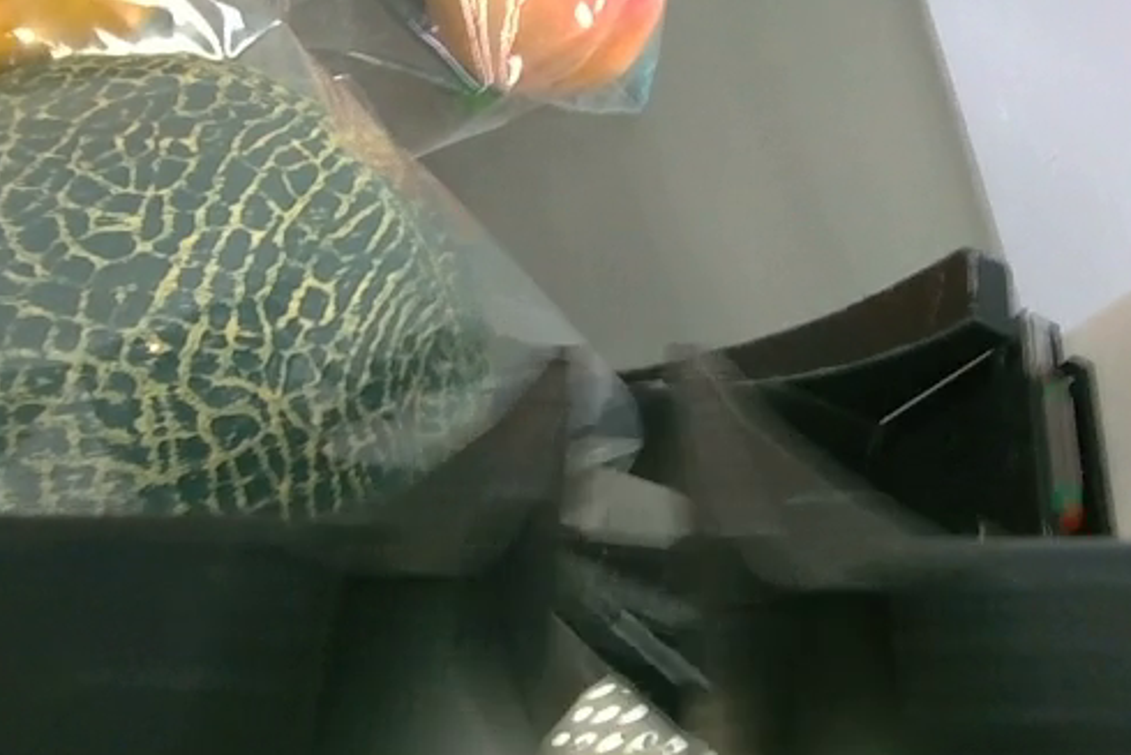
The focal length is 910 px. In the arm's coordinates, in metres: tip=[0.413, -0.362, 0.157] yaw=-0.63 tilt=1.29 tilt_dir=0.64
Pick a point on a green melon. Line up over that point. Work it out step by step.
Green melon: pixel (146, 296)
Going straight down, the gripper lands at: (276, 423)
Gap right in the image ≈ -0.070 m
Gap up in the image ≈ 0.004 m
Image right, in the arm's axes = (cos(yaw), sin(yaw)) = (cos(-0.63), sin(-0.63)) = (0.808, -0.589)
Image up, in the arm's axes = (-sin(yaw), cos(yaw)) = (0.589, 0.808)
Move = gap right × image right + gap up × image up = -0.070 × (0.808, -0.589) + 0.004 × (0.589, 0.808) = (-0.054, 0.044) m
New position = tip + move = (0.413, -0.362) + (-0.054, 0.044) = (0.359, -0.318) m
Distance to move = √((-0.054)² + 0.044²) = 0.070 m
Lined up before moving (within 0.02 m)? 0.070 ≥ 0.02, so no
